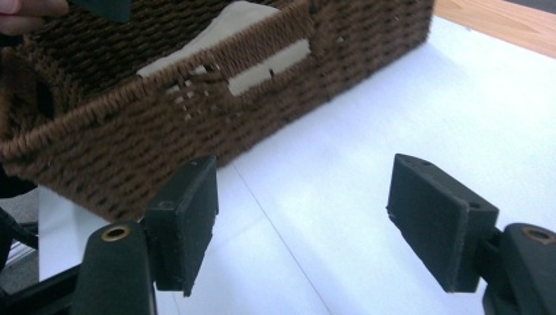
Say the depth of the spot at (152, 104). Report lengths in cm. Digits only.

19.6

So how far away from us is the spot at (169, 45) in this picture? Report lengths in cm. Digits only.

41.7

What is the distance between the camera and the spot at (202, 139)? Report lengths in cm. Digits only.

24.6

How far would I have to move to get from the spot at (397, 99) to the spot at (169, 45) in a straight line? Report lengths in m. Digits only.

0.327

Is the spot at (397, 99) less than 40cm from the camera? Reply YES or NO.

YES

